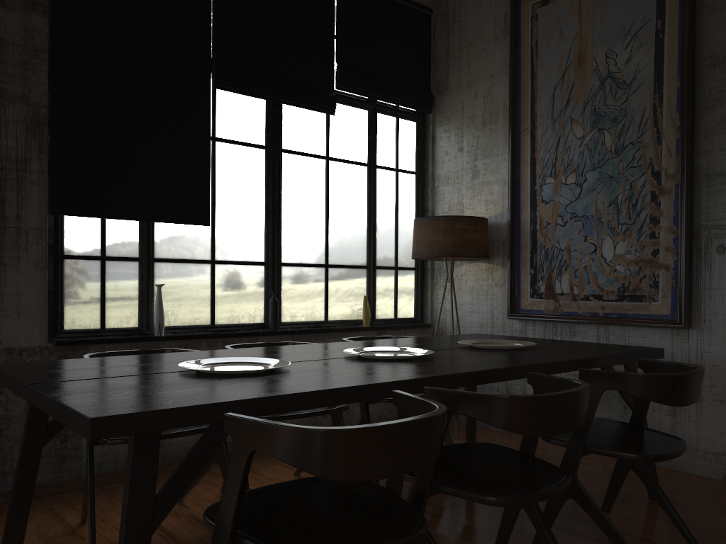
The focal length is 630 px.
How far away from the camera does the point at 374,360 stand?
134 inches

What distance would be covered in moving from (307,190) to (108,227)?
6.15ft

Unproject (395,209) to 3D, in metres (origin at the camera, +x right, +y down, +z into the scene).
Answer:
(0.35, -0.87, 6.62)

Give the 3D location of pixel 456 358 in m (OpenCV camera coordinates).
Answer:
(0.52, 0.37, 3.50)

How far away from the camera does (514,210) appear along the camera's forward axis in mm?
5916

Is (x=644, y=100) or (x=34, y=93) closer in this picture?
(x=34, y=93)

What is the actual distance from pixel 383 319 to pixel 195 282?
2.11 m

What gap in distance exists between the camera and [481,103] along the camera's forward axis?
633 cm

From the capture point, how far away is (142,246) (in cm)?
489

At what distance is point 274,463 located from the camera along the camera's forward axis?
16.2 ft

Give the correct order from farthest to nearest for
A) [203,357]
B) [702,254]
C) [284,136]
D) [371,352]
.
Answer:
1. [284,136]
2. [702,254]
3. [371,352]
4. [203,357]

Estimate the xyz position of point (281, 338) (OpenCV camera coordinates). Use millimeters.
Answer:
(-731, 411, 5610)

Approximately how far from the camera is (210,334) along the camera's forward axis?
512cm

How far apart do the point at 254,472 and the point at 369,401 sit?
102 centimetres

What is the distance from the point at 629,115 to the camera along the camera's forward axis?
16.6 ft

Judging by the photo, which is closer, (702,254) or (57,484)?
(57,484)

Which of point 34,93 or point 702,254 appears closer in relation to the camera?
point 34,93

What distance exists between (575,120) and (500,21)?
56.3 inches

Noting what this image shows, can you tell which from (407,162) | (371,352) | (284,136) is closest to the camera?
(371,352)

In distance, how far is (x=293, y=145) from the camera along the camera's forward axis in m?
5.79

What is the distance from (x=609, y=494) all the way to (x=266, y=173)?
12.3 ft

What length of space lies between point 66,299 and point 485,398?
3398 mm

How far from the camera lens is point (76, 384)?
8.20ft
